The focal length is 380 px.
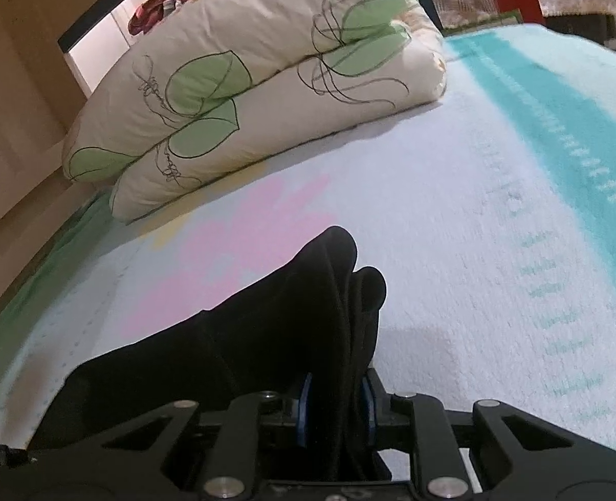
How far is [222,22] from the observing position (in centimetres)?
44.2

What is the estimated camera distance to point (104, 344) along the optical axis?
0.362 metres

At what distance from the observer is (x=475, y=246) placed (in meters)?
0.222

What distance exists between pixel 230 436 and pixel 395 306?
0.523 ft

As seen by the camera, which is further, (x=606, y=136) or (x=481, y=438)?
(x=606, y=136)

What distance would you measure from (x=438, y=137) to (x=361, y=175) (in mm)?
91

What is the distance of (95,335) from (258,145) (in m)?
0.326

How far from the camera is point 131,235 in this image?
62.8cm

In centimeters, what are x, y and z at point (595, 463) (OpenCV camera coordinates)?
(5.3, 3.8, 4.8)

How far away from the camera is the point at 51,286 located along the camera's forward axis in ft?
2.280

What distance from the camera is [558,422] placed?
118 millimetres

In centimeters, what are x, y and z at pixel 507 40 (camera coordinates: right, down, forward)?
(37.9, -42.9, 60.1)

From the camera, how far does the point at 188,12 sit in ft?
1.515

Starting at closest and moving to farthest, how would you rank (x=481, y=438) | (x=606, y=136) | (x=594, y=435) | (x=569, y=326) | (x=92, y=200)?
(x=481, y=438) < (x=594, y=435) < (x=569, y=326) < (x=606, y=136) < (x=92, y=200)

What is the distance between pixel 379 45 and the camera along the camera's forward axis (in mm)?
438

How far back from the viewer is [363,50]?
444 millimetres

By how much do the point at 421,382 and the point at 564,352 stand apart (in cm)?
7.0

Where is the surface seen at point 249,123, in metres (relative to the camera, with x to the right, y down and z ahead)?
(-0.082, -0.177, 0.509)

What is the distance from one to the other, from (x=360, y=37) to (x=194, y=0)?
25.5 cm

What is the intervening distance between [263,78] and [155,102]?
0.163 meters

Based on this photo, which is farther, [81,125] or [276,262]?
[81,125]

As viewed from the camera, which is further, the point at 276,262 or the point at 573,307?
the point at 276,262

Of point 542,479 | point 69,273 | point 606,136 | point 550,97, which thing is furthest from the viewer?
point 69,273
